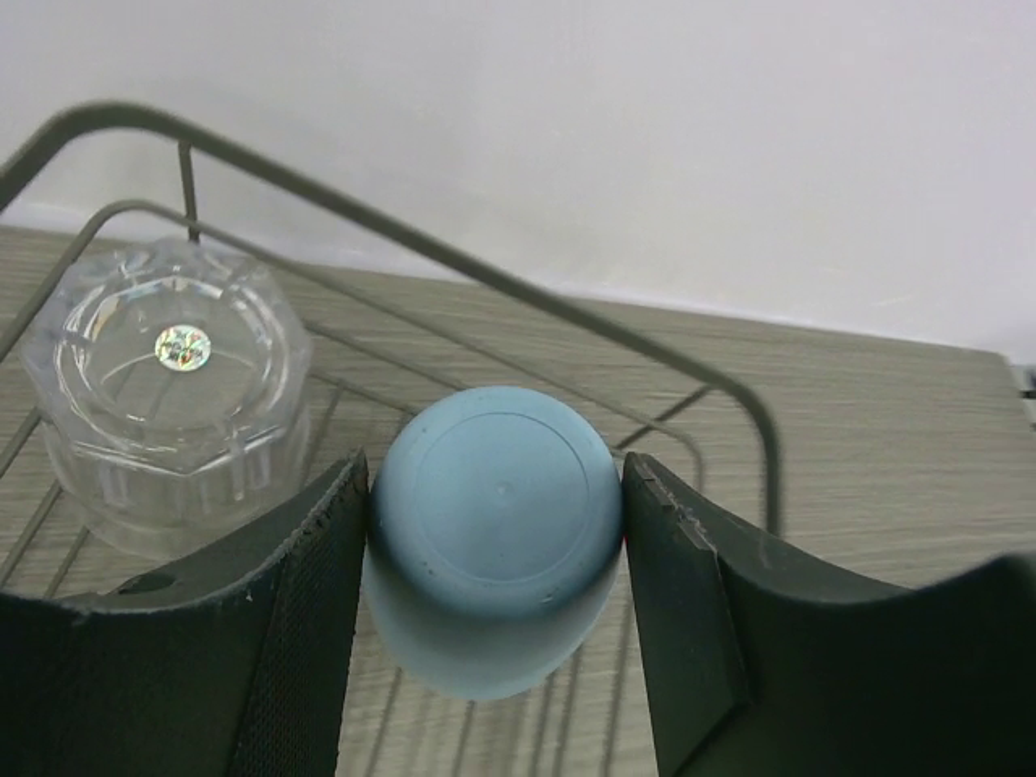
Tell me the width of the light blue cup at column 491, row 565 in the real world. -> about 5.5 cm
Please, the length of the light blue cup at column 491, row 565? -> about 8.0 cm
